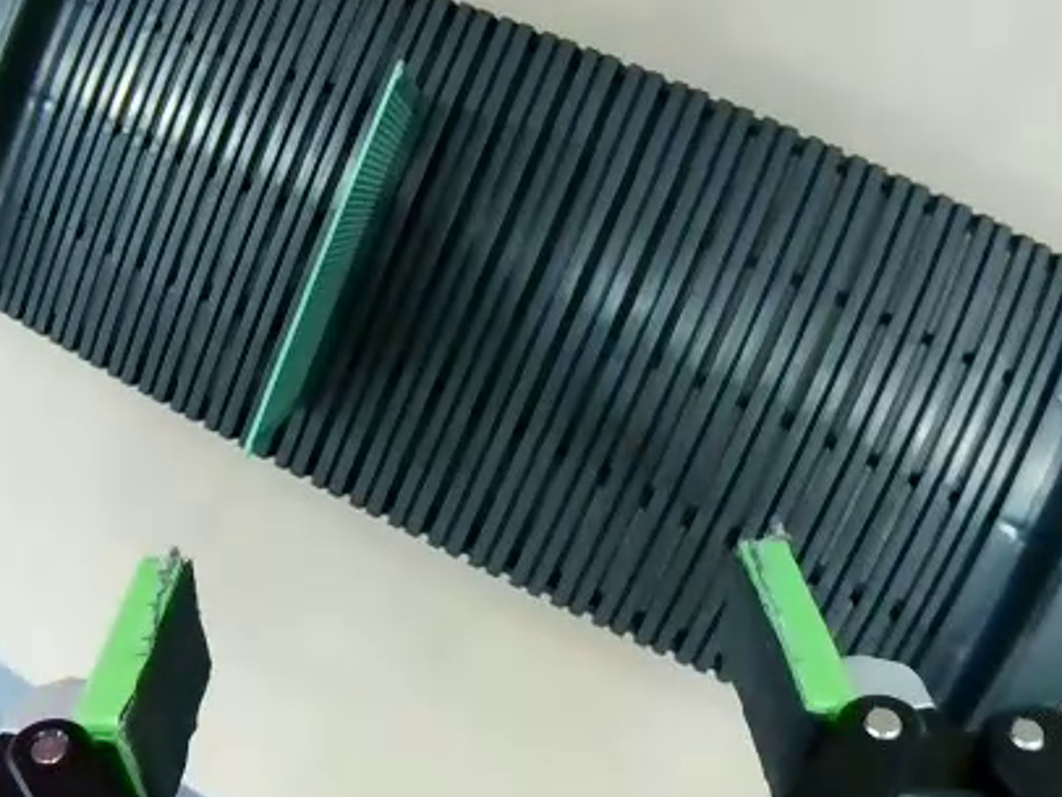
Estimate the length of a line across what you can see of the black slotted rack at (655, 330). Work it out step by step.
Actual span: about 17.7 cm
Edge pixels: (441, 545), (647, 71)
Span in the image = sqrt((647 - 441)^2 + (545 - 71)^2) = 517 px
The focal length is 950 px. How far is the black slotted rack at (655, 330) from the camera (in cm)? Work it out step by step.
Distance = focal length * actual span / span in the image = 950 * 17.7 / 517 = 32.5 cm
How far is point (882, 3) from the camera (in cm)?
30.6
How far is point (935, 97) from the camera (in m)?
0.302
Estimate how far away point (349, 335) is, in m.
0.330
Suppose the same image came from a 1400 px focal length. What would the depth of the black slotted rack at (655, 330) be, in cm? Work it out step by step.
Distance = focal length * actual span / span in the image = 1400 * 17.7 / 517 = 47.9 cm
